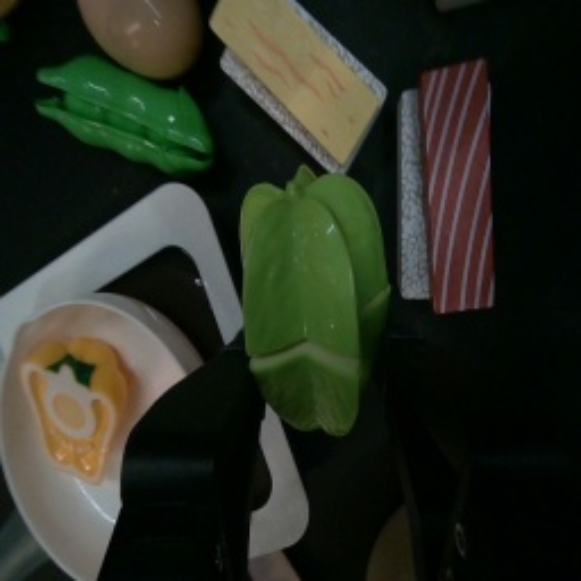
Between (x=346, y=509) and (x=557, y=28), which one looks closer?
(x=557, y=28)

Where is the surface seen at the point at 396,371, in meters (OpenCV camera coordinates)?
(0.031, 0.019, 0.108)

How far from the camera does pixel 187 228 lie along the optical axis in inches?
6.29

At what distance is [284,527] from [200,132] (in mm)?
151

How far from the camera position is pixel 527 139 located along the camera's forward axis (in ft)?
0.53

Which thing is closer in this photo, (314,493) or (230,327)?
(230,327)

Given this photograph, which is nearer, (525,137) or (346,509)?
(525,137)

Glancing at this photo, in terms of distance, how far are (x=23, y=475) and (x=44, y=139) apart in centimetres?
13.5

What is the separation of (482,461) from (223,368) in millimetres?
65

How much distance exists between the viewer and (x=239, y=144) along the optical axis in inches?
7.05

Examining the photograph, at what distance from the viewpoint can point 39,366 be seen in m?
0.17

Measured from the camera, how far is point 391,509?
197mm

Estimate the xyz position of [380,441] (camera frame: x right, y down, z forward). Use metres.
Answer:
(0.047, 0.062, 0.192)

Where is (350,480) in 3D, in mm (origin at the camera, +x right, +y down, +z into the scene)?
(32, 80, 198)

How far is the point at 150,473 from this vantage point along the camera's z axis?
0.07 metres

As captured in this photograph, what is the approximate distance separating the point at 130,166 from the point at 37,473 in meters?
0.13

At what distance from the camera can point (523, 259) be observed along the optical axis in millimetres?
169

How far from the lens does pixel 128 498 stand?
0.232 ft

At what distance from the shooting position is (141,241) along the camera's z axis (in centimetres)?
16.4

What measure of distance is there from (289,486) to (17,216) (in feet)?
0.63

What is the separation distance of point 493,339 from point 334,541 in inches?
4.77
